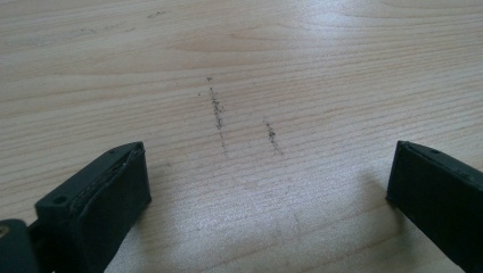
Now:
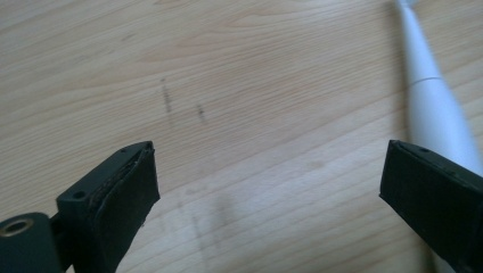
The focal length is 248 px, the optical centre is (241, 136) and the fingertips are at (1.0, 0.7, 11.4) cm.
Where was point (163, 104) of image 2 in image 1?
[210, 114]
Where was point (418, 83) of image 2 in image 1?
out of view
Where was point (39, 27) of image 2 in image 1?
out of view
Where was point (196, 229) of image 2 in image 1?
out of view
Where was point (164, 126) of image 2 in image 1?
[212, 149]
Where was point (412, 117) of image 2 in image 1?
out of view
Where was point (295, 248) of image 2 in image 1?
out of view
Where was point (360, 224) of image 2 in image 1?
out of view
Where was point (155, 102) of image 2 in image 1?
[197, 110]
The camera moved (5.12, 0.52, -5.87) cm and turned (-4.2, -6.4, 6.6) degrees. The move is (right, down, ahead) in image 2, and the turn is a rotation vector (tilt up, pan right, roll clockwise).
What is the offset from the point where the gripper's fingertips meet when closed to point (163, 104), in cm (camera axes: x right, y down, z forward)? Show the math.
Match in image 1: (210, 114)
Lens distortion: small
Without the rotation = (210, 114) rotated by (4.2, 6.4, -6.6) degrees = (234, 98)
Disparity in x = 234 - 163 = 71 px
Pixels from centre = 234 - 241 = -7 px
Depth = (focal length * move right - pixels from centre * move ahead) / disparity = (248 * 5.12 - (-7) * (-5.87)) / 71 = (1269.76 - 41.09) / 71 = 1228.67 / 71 = 17.3 cm
Right of the camera = (x - centre x) * depth / focal length = (163 - 241) * 17.3 / 248 = -5.4 cm
Down from the camera = (y - centre y) * depth / focal length = (104 - 136) * 17.3 / 248 = -2.2 cm
From the fingertips = (right, down, depth) - fingertips = (-5.4, -2.2, 17.3) - (1.0, 0.7, 11.4) = (-6.4, -2.9, 5.9) cm
Between the fingers? no
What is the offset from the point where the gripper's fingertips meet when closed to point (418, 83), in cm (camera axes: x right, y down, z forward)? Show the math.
Match in image 1: out of view, so can't triangulate
Estimated depth ≈ 13.3 cm
Right of the camera = (x - centre x) * depth / focal length = (418 - 241) * 13.3 / 248 = 9.5 cm
Down from the camera = (y - centre y) * depth / focal length = (83 - 136) * 13.3 / 248 = -2.8 cm
From the fingertips = (right, down, depth) - fingertips = (9.5, -2.8, 13.3) - (1.0, 0.7, 11.4) = (8.5, -3.5, 1.9) cm
Between the fingers? no
